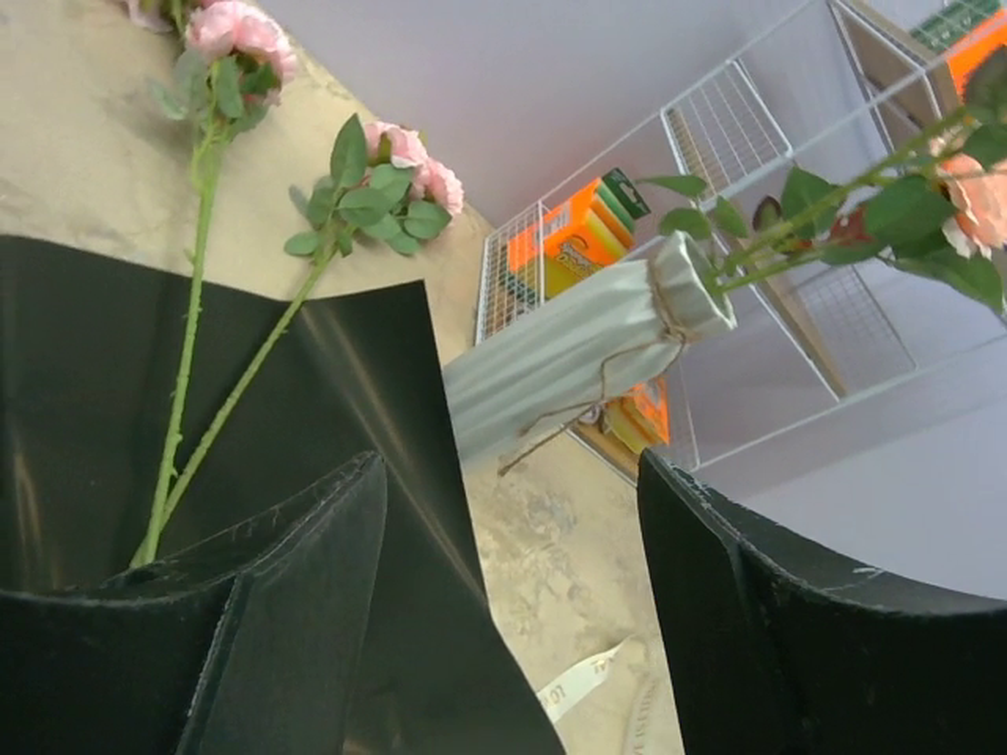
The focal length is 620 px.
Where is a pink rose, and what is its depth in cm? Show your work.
Pixel: (446, 187)
Endpoints: (429, 172), (463, 206)
Size in pixels = sqrt((463 - 429)^2 + (206 - 172)^2) = 48 px
Real size ≈ 4.4 cm
Distance = focal length * real size / size in pixels = 620 * 4.4 / 48 = 56.8 cm
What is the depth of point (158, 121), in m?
0.411
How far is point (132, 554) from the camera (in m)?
0.279
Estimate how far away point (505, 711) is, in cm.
40.0
